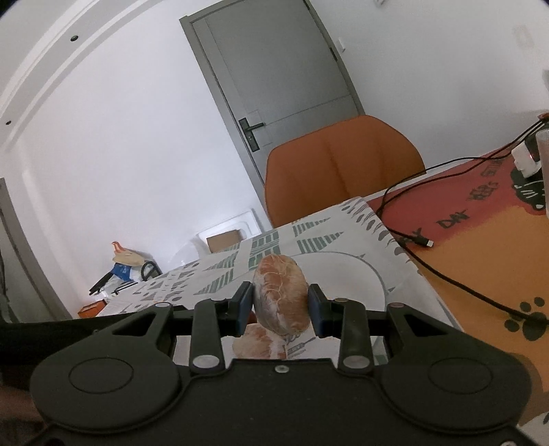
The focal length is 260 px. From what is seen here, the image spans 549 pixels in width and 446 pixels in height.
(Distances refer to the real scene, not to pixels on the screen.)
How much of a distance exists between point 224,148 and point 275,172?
1.059 meters

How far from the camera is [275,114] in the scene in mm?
1589

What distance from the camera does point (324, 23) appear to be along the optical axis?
1.331 m

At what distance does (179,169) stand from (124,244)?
842 mm

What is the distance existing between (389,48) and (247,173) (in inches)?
46.94

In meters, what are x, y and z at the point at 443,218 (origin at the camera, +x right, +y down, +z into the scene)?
(0.226, -0.013, 0.310)

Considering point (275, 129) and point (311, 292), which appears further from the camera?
point (275, 129)

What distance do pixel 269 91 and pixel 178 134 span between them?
69.9cm

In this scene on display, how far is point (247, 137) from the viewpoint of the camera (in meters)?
1.635

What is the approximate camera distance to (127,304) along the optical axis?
49.3cm

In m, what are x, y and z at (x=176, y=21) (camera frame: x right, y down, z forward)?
(-0.789, -1.536, 1.323)

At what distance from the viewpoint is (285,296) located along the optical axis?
11.8cm

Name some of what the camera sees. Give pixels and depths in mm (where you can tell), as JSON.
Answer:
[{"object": "plate", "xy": [350, 274], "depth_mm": 235}, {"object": "peeled pomelo segment", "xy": [280, 295], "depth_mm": 118}, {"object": "black cable", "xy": [447, 279]}]

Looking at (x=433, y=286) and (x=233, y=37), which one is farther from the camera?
(x=233, y=37)

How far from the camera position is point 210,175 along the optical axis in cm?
172.1

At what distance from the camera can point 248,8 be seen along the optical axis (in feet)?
4.311

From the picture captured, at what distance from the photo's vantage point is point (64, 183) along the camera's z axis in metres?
1.692

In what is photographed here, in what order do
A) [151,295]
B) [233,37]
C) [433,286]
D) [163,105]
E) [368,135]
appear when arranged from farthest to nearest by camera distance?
[163,105] > [233,37] > [368,135] > [151,295] > [433,286]
